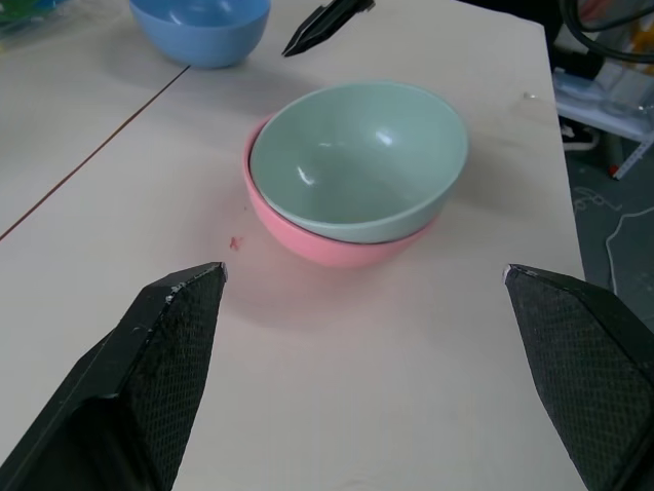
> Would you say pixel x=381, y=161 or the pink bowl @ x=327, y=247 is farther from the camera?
pixel x=381, y=161
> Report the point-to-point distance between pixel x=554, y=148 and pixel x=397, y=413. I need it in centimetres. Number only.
32.2
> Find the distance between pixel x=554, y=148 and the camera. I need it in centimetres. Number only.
39.8
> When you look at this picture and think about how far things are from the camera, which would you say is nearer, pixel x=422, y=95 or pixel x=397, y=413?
pixel x=397, y=413
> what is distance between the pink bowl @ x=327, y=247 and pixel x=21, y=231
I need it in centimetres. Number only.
19.2
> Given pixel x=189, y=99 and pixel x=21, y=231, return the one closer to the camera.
pixel x=21, y=231
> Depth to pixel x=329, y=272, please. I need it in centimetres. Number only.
26.3
